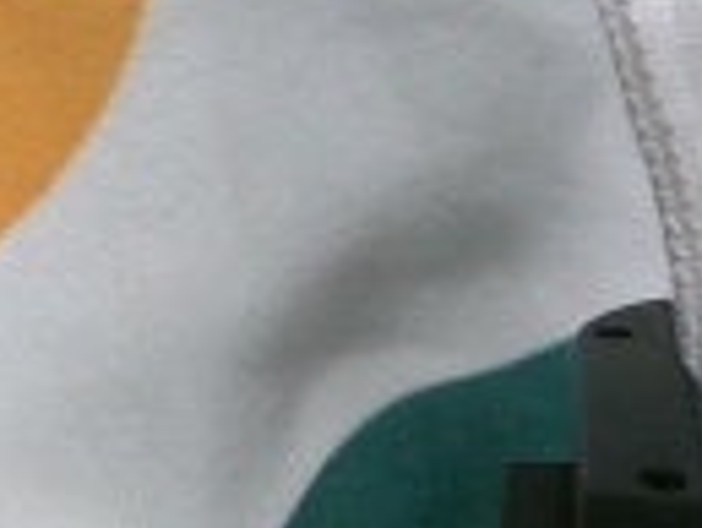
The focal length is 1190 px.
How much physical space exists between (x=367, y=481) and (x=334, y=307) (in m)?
0.028

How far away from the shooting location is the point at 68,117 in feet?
0.627

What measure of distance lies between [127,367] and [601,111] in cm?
8.8

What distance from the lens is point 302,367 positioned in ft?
0.625

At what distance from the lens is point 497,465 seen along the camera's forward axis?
0.609 ft

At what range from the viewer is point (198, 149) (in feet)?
0.632

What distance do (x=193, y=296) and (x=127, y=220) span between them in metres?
0.015

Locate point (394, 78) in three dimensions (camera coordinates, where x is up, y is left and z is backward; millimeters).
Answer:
(30, -8, -200)

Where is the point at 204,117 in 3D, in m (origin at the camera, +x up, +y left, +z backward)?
(0.022, 0.021, -0.194)

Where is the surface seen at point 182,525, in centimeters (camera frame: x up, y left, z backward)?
(-3.9, 2.5, -18.3)

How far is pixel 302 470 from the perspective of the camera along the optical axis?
18.7 cm

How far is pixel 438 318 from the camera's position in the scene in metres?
0.196

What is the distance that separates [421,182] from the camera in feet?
0.648

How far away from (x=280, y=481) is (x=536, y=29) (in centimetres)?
8.6

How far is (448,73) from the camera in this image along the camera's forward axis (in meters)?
0.201

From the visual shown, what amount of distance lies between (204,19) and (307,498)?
0.248 ft

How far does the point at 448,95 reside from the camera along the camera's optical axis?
7.89 inches
